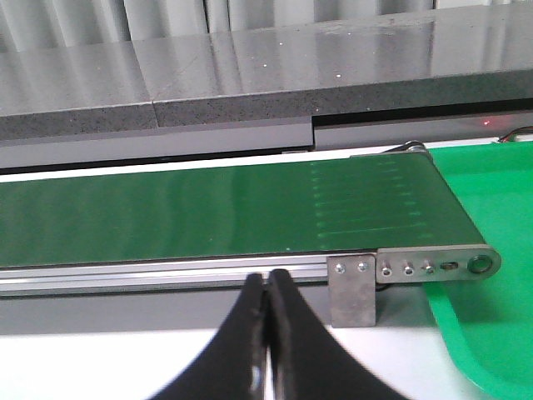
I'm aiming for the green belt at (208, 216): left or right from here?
Left

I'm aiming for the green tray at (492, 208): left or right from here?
Right

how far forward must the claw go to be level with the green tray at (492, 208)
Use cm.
About 30.0 centimeters

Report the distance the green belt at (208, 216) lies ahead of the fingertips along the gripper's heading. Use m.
About 0.220 meters

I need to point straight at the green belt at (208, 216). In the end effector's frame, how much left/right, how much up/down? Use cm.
Left by 5.2 centimeters, down by 7.2 centimeters

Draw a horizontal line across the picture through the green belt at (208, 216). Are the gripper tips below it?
Yes

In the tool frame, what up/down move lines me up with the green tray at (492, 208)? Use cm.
Down by 9.8 centimeters

